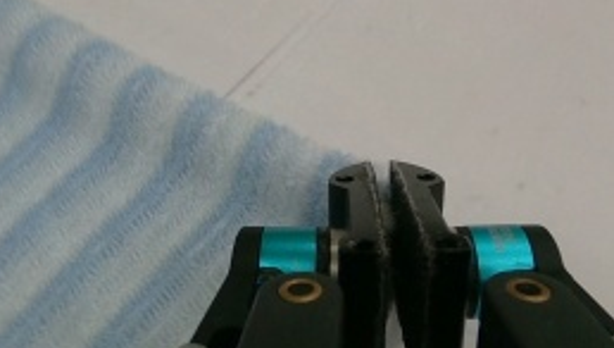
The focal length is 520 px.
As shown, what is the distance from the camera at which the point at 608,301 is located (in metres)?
0.12

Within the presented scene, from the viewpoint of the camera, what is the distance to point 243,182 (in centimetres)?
11.7

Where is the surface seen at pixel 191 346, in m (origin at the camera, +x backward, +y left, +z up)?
(-0.067, 0.015, -0.022)

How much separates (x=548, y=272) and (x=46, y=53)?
0.462ft

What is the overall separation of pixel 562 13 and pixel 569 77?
30 millimetres

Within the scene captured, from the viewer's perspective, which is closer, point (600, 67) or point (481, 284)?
point (481, 284)

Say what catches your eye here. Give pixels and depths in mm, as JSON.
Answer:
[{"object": "towel", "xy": [3, 201], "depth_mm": 133}]

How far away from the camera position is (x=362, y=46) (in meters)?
0.17

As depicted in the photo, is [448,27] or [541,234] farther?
[448,27]

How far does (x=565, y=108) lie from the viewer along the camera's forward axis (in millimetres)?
148

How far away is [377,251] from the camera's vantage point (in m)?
0.08

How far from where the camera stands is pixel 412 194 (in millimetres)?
91

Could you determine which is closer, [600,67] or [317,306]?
[317,306]

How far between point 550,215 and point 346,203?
0.07 metres

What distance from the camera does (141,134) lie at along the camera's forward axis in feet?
0.42

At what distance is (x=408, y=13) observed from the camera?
17.3 cm

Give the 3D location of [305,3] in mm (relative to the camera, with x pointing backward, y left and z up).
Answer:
(-177, 0, 57)
